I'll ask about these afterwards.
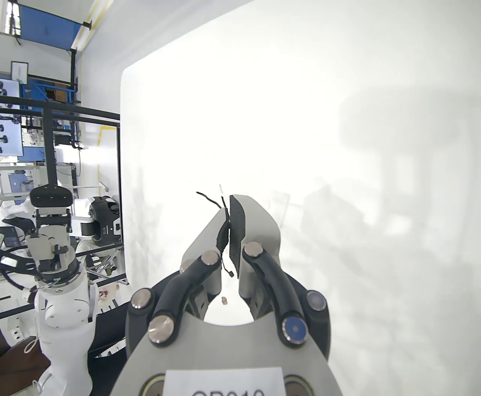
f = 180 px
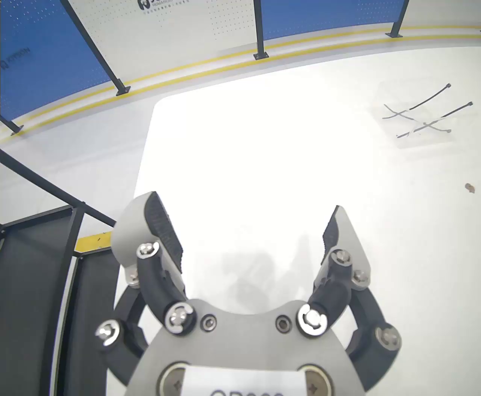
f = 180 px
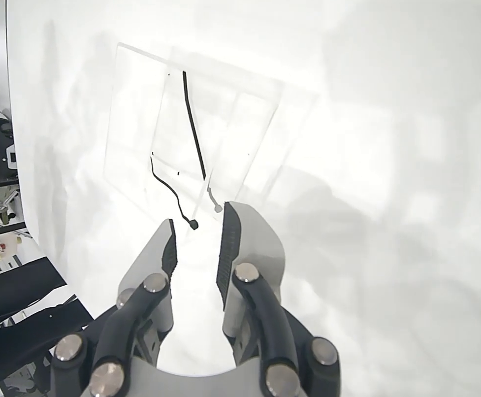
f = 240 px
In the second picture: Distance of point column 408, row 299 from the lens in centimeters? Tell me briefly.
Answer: Roughly 13.9 cm.
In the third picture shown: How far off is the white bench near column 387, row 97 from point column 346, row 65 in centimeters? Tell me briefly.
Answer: It comes to 2.4 cm.
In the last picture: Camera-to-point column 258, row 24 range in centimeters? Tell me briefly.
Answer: 13.2 cm or so.
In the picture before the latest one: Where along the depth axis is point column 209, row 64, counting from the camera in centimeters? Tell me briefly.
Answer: Close to 172.8 cm.
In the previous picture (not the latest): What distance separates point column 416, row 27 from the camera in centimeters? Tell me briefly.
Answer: Depth: 164.7 cm.
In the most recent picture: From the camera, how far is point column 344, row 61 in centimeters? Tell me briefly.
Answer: It's 11.8 cm away.
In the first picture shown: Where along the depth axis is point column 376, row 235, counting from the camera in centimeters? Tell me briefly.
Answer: Maybe 12.8 cm.
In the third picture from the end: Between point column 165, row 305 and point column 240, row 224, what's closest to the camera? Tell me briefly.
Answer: Point column 165, row 305, it seems.
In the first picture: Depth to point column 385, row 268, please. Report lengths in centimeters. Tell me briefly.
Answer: It's about 12.5 cm away.
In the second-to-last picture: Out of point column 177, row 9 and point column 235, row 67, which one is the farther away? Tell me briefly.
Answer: Point column 235, row 67, by depth.
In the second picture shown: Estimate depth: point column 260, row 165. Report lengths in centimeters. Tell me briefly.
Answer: About 23.2 cm.
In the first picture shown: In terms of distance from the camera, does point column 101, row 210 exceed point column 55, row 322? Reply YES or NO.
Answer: YES
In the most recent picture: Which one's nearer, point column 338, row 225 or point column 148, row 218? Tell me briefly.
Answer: The closer one is point column 338, row 225.
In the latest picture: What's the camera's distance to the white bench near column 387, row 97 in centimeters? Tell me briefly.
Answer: Maybe 11.3 cm.
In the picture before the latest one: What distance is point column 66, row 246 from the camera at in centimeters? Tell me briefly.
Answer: I'd estimate 40.7 cm.
